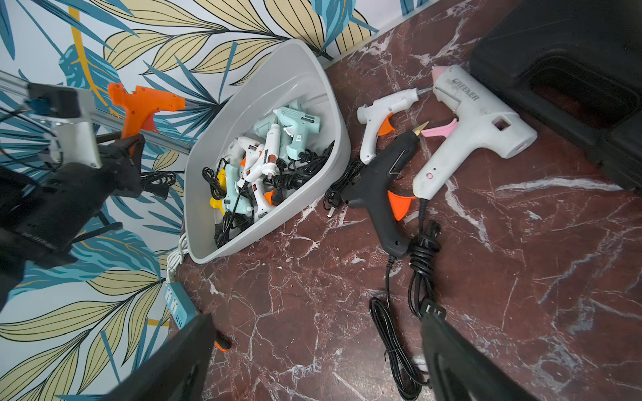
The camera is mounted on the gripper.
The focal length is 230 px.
in the cam frame, jaws up or down toward the orange gun at pixel 142,104
=> up
What distance lies between the black hard case at pixel 572,69 and the tips of the gripper?
=> ~13.6 inches
What is the Euclidean distance from the gripper fingertips to the black glue gun at pixel 382,180?
=> ~11.4 inches
Is the orange gun at pixel 142,104 sitting left or right of the fingertips?
=> left
How far into the scene is the orange gun at pixel 142,104, counting from the camera?
=> ~14.7 inches
